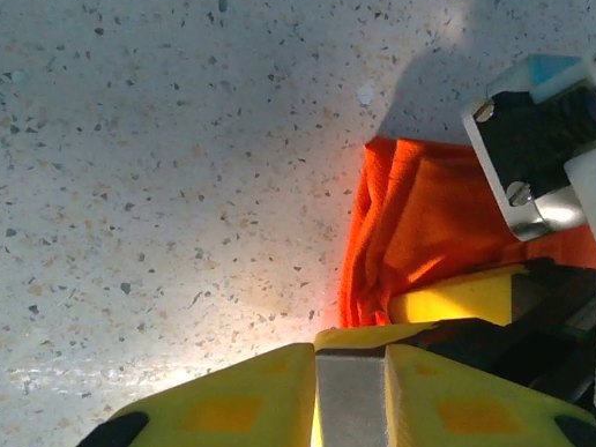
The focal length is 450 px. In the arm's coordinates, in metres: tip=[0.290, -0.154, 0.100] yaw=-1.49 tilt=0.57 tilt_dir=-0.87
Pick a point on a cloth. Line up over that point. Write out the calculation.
Cloth: pixel (429, 224)
Spot straight below the gripper: (242, 260)
Offset right in the image ≈ 0.063 m
Offset up in the image ≈ 0.014 m
Image right, in the arm's axes = (cos(yaw), sin(yaw)) = (cos(-1.49), sin(-1.49)) = (0.081, -0.997)
Image up, in the arm's axes = (-sin(yaw), cos(yaw)) = (0.997, 0.081)
Move = offset right × image right + offset up × image up = 0.063 × (0.081, -0.997) + 0.014 × (0.997, 0.081) = (0.019, -0.062) m
New position = tip + move = (0.290, -0.154) + (0.019, -0.062) = (0.309, -0.216) m
Length of the move = √(0.019² + (-0.062)²) = 0.065 m
Lined up already (within 0.02 m)? 0.065 ≥ 0.02, so no
